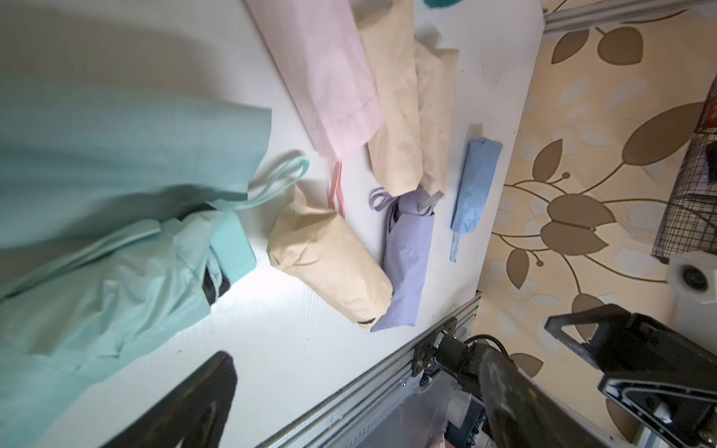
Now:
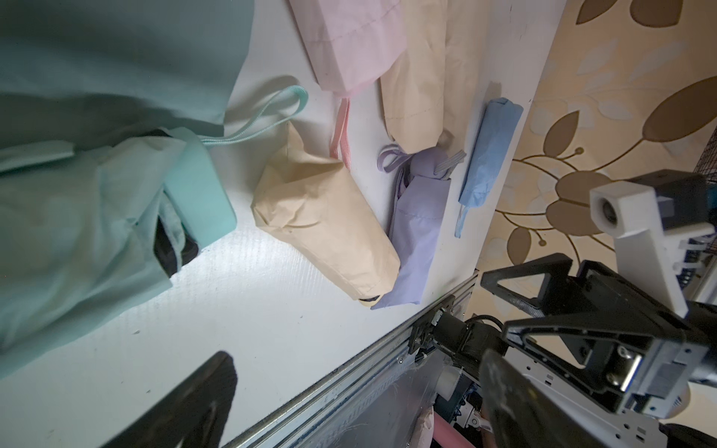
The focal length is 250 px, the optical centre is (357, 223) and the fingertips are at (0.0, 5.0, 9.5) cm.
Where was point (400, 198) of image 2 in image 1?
[391, 232]
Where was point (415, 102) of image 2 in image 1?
[395, 157]
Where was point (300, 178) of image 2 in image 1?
[303, 226]
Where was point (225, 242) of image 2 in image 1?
[247, 277]
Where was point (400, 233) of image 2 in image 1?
[392, 262]
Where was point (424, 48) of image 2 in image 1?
[398, 119]
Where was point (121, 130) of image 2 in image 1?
[181, 205]
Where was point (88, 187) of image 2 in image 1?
[168, 250]
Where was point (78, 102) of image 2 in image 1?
[160, 192]
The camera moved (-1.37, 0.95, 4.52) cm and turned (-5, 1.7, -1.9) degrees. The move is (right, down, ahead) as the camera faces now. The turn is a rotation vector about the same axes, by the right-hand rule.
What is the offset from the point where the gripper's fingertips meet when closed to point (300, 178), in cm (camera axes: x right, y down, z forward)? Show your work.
In image 1: (303, 226)
Lens distortion: small, but non-square pixels can throw off triangulation
Depth by eye ≈ 15.0 cm
Right of the camera ≈ -3.5 cm
Down from the camera ≈ -2.5 cm
From the fingertips = (right, down, depth) - fingertips = (-3.5, -2.5, 15.0) - (0.0, 5.0, 9.5) = (-3.5, -7.5, 5.5) cm
Between the fingers? no
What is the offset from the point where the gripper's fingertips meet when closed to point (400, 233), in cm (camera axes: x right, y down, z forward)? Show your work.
In image 1: (392, 262)
Lens distortion: small
Without the rotation = (392, 262) rotated by (5, -1.7, 1.9) degrees = (383, 241)
Shift in x = 383 - 400 = -17 px
Pixels from centre = 383 - 357 = 26 px
Depth = (focal length * move right - pixels from centre * move ahead) / shift = (250 * (-1.37) - 26 * 4.52) / (-17) = (-342.5 - 117.52) / (-17) = -460.02 / (-17) = 27.1 cm
Right of the camera = (x - centre x) * depth / focal length = (400 - 357) * 27.1 / 250 = 4.7 cm
Down from the camera = (y - centre y) * depth / focal length = (233 - 223) * 27.1 / 250 = 1.1 cm
From the fingertips = (right, down, depth) - fingertips = (4.7, 1.1, 27.1) - (0.0, 5.0, 9.5) = (4.7, -3.9, 17.6) cm
Between the fingers? no
